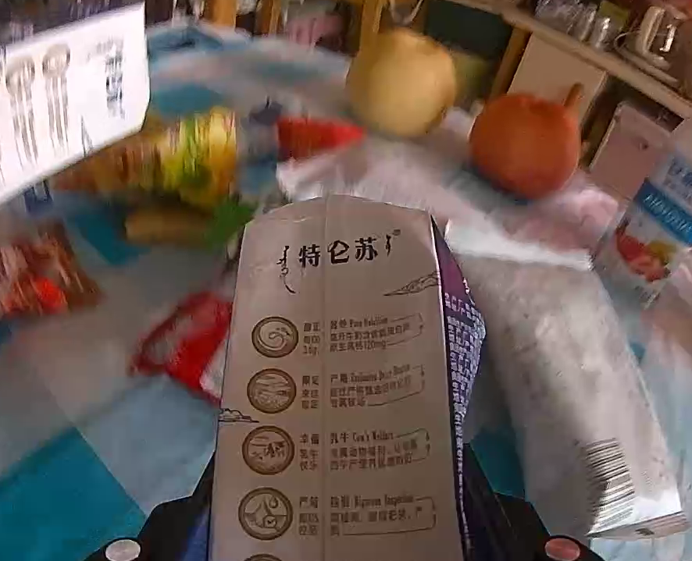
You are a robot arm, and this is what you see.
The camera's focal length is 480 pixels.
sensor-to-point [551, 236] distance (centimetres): 28.9
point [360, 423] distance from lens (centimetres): 9.7
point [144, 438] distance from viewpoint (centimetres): 14.9
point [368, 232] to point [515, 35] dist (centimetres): 137.6
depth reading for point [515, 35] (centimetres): 120.2
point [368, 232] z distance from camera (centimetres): 12.7
